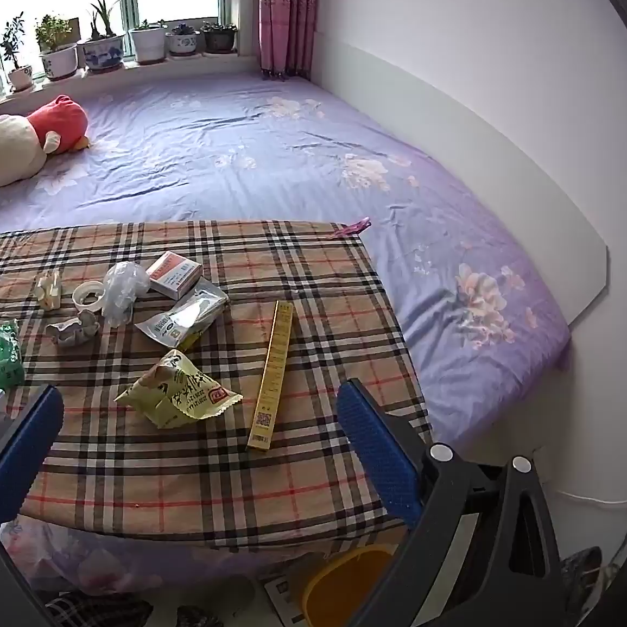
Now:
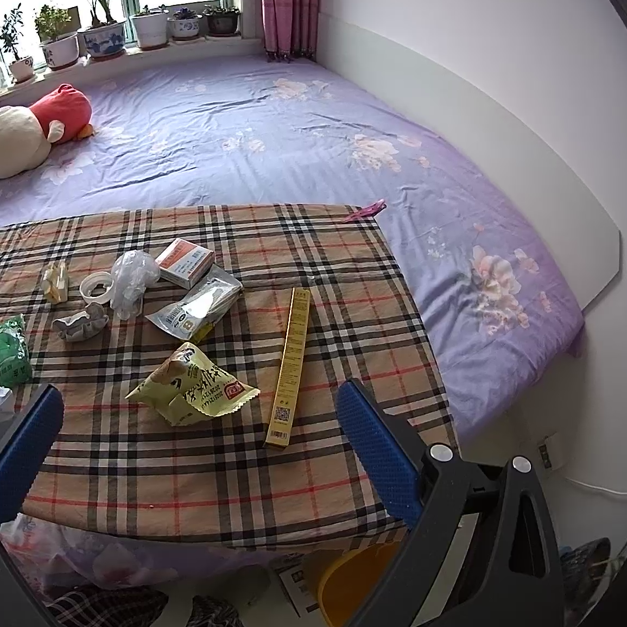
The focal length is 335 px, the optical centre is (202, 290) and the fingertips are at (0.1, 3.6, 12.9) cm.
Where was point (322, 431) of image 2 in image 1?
[302, 437]
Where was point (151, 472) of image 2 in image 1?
[138, 472]
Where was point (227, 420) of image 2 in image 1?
[211, 424]
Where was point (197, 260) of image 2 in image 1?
[186, 273]
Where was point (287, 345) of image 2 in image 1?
[270, 354]
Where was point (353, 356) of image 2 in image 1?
[334, 367]
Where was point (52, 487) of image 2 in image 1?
[41, 485]
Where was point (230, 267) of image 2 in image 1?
[218, 280]
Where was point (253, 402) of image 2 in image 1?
[236, 407]
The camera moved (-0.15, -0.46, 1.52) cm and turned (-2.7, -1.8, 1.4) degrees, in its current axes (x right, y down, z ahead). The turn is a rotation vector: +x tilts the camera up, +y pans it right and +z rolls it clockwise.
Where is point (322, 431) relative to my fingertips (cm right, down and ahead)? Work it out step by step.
Match in image 1: (302, 437)
Lens distortion: noticeable, but triangulation still works here
Without the rotation = (302, 437) rotated by (2.7, 1.8, -1.4) degrees = (315, 417)
Disparity in y = 417 − 431 = -14 px
Pixels from centre = 417 − 290 = 127 px
Depth = (focal length × move down − pixels from centre × move ahead) ÷ disparity = (335 × (-0.46) − 127 × 1.52) ÷ (-14) = (-154.1 − 193.04) ÷ (-14) = -347.14 ÷ (-14) = 24.8 cm
Right of the camera ≈ 9.9 cm
Down from the camera ≈ 11.8 cm
From the fingertips = (right, down, depth) − fingertips = (9.9, 11.8, 24.8) − (0.1, 3.6, 12.9) = (9.8, 8.2, 11.9) cm
Between the fingers? no
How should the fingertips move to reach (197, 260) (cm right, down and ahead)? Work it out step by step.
Match in image 1: (186, 273)
Lens distortion: small
Without the rotation = (186, 273) rotated by (2.7, 1.8, -1.4) degrees = (196, 257)
Disparity in y = 257 − 260 = -3 px, too small to triangulate
Depth by eye ≈ 35.2 cm
Right of the camera = (x − centre x) × depth ÷ focal length = (197 − 202) × 35.2 ÷ 335 = -0.5 cm
Down from the camera = (y − centre y) × depth ÷ focal length = (260 − 290) × 35.2 ÷ 335 = -3.2 cm
From the fingertips = (right, down, depth) − fingertips = (-0.5, -3.2, 35.2) − (0.1, 3.6, 12.9) = (-0.6, -6.8, 22.3) cm
Between the fingers? no
